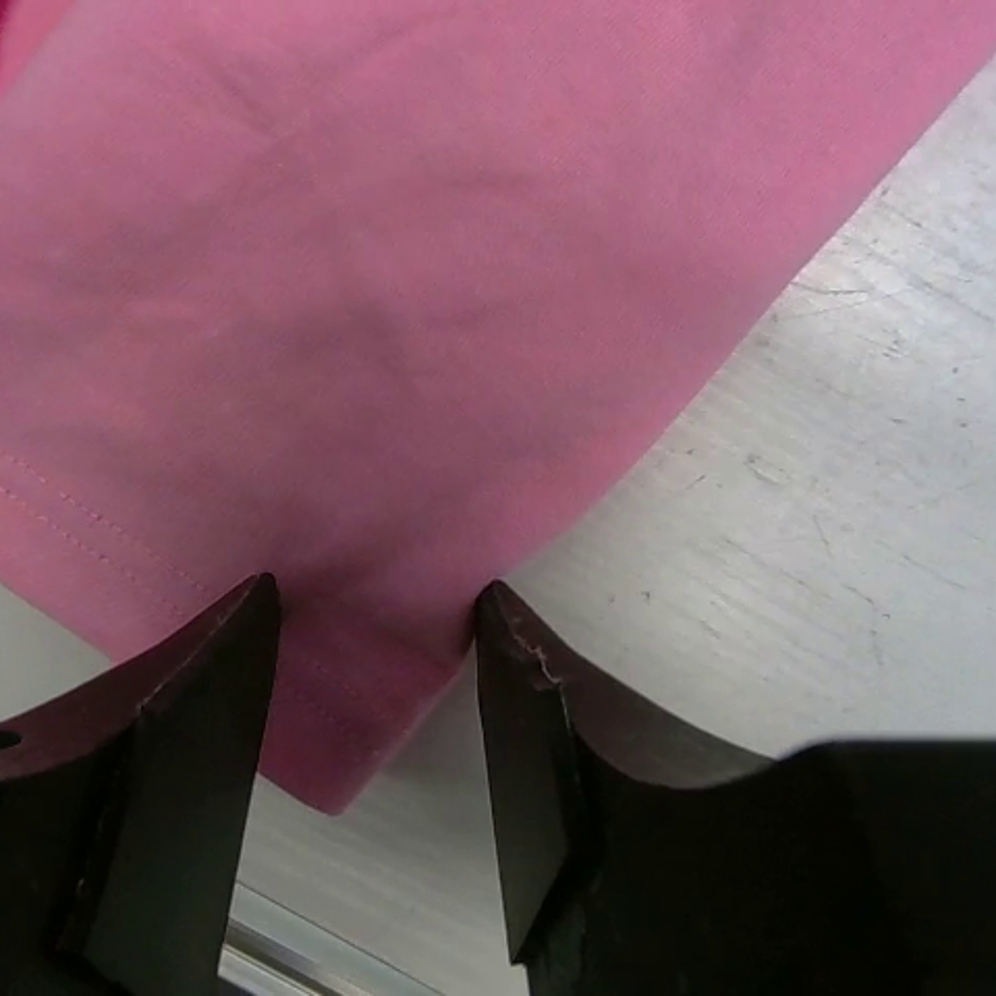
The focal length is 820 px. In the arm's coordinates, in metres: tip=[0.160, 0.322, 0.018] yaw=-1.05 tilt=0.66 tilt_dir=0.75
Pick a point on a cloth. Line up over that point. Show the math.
Cloth: at (322, 291)
Spot straight below the gripper: (375, 600)
Offset right in the picture ≈ -0.008 m
Offset up in the picture ≈ 0.054 m
Picture right, in the arm's axes = (cos(yaw), sin(yaw)) = (cos(-1.05), sin(-1.05)) = (0.498, -0.867)
Picture up, in the arm's axes = (-sin(yaw), cos(yaw)) = (0.867, 0.498)
Move = offset right · picture right + offset up · picture up = -0.008 · (0.498, -0.867) + 0.054 · (0.867, 0.498) = (0.043, 0.034) m
Target = tip + move = (0.160, 0.322) + (0.043, 0.034) = (0.203, 0.356) m
Length of the move = √(0.043² + 0.034²) = 0.055 m
Lined up already (within 0.02 m)? 0.055 ≥ 0.02, so no
